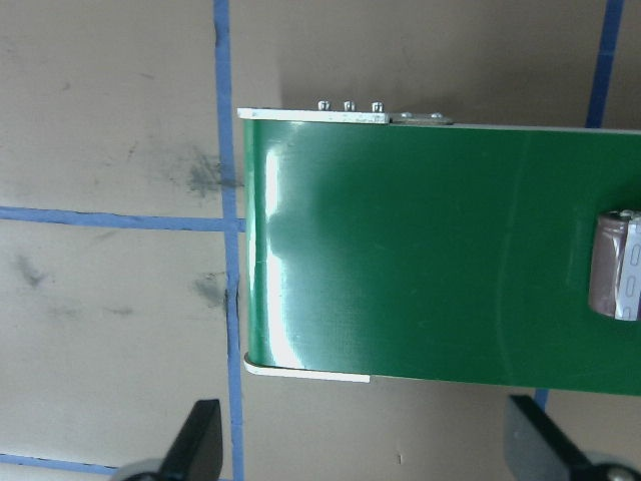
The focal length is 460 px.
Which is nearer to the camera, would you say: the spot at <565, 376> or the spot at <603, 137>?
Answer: The spot at <603, 137>
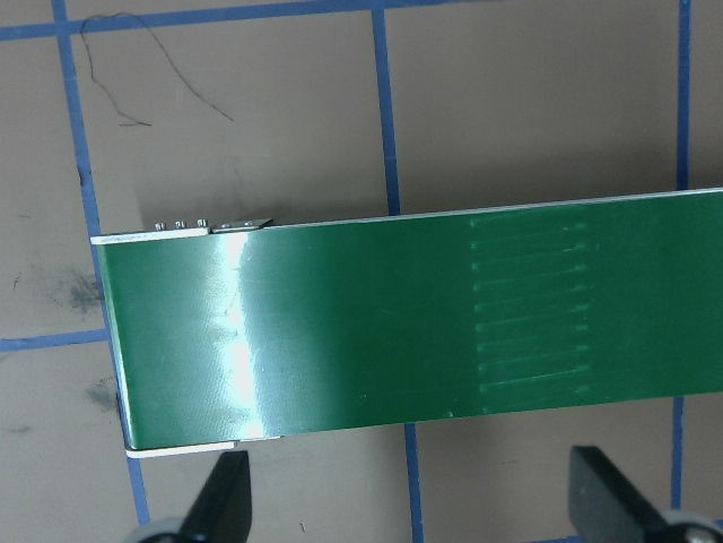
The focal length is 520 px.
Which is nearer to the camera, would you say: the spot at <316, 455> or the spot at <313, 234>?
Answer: The spot at <313, 234>
